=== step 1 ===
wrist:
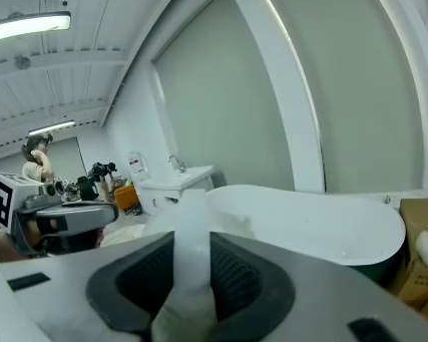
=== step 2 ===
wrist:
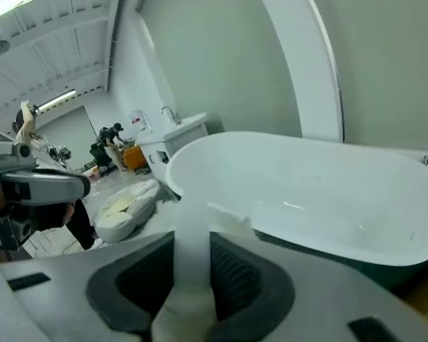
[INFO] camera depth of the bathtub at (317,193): 81 cm.
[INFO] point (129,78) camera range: 208 cm.
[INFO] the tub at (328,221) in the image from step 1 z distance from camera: 92 cm.
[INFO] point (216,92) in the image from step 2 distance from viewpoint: 121 cm.
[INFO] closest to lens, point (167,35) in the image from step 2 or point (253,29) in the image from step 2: Point (253,29) in the image from step 2.
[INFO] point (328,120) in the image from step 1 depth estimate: 90 cm.
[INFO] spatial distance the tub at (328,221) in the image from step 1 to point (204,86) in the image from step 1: 161 cm.
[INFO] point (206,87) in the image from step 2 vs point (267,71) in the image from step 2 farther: Point (206,87) in the image from step 2.
